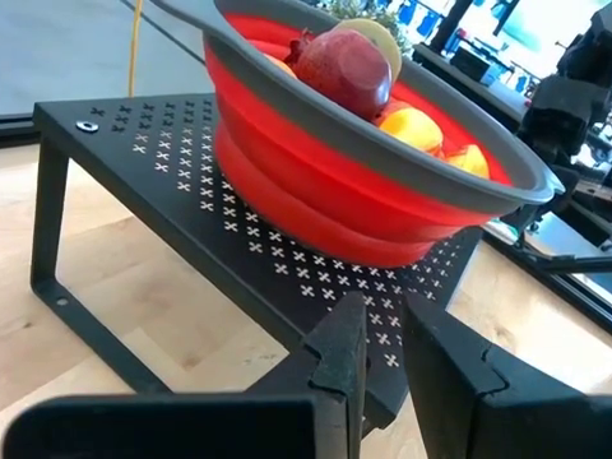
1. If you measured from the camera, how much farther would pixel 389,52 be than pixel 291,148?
7.3 centimetres.
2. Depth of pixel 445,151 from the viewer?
26.8 centimetres.
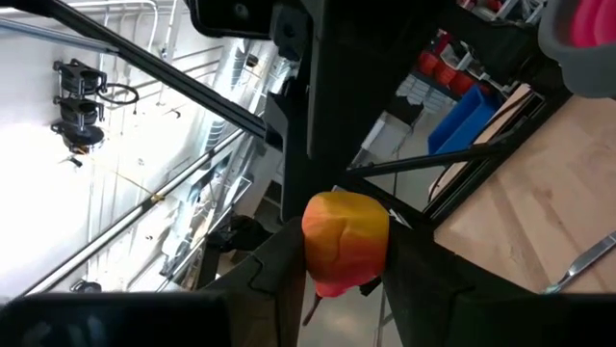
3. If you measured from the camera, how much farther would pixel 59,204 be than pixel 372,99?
280.8 centimetres.
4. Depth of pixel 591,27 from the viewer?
20.7 centimetres.
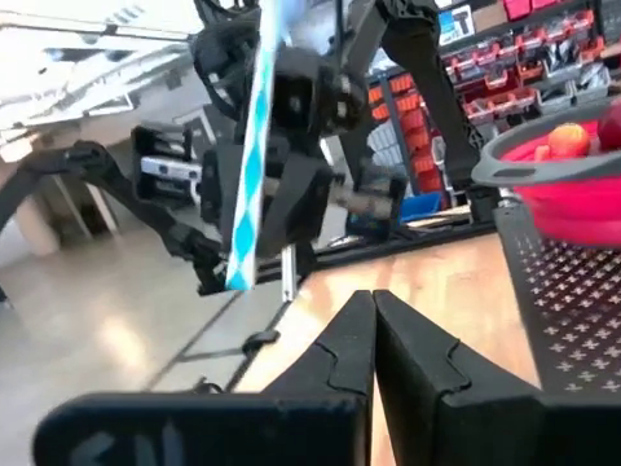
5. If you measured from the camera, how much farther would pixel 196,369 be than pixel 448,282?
185.8 centimetres.
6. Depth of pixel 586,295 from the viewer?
25.2 centimetres.
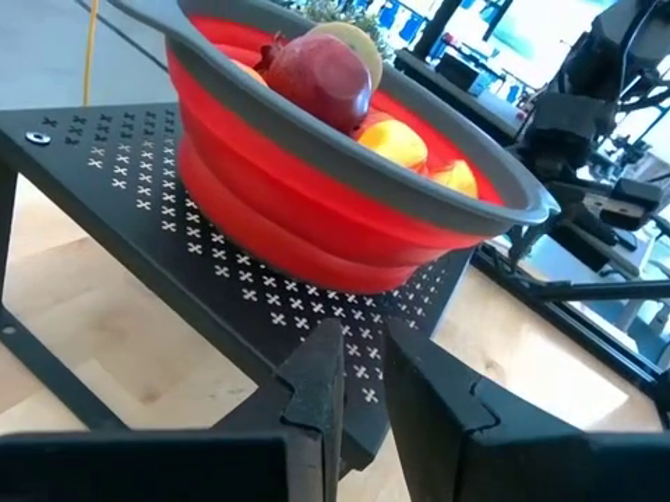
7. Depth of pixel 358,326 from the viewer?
20.5 centimetres.
